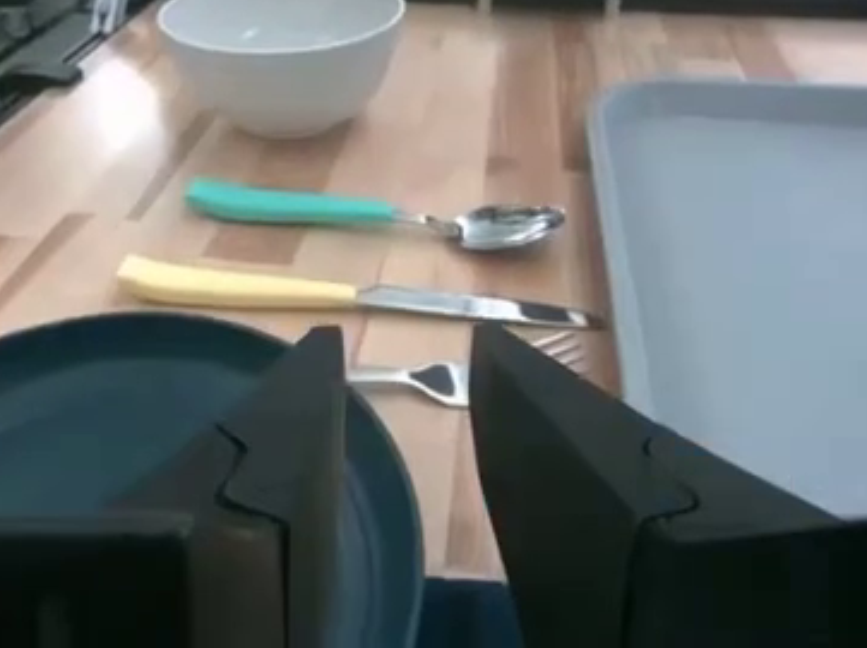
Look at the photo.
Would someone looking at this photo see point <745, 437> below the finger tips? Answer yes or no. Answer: Yes
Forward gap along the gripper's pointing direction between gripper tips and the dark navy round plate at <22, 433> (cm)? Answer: ~13.6 cm
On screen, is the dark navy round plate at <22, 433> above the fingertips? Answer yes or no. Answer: No
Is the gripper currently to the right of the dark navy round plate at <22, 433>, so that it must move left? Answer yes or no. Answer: Yes
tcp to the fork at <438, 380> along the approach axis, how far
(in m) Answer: ~0.174 m
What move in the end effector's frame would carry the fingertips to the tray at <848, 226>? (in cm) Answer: 25.1 cm right, then 8.5 cm down, then 26.9 cm forward
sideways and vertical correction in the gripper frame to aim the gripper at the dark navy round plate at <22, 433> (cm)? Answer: 12.0 cm left, then 11.3 cm down
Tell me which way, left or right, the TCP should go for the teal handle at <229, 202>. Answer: Left
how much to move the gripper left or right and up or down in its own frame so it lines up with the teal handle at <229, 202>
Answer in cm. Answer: 6.4 cm left, then 8.2 cm down
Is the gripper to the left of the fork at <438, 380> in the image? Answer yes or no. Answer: Yes
